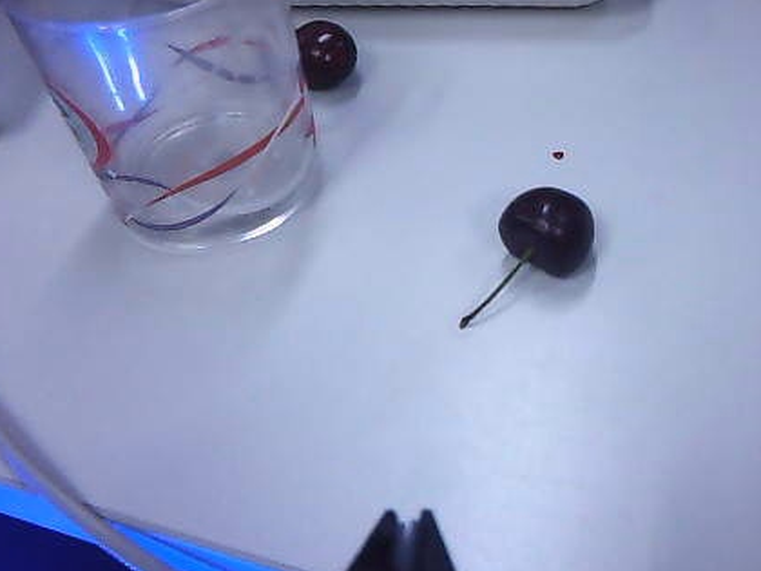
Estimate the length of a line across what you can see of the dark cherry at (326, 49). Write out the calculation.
Actual span ~ 2.7 cm
Edge pixels: (322, 21), (333, 85)
Span in the image = sqrt((333 - 322)**2 + (85 - 21)**2) = 65 px
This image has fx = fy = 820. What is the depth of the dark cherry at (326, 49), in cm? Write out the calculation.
Distance = focal length * actual span / span in the image = 820 * 2.7 / 65 = 34.1 cm
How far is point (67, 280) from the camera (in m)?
0.272
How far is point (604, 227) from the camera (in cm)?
27.7
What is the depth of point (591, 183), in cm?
29.3
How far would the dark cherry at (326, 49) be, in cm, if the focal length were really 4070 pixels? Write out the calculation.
Distance = focal length * actual span / span in the image = 4070 * 2.7 / 65 = 169.1 cm
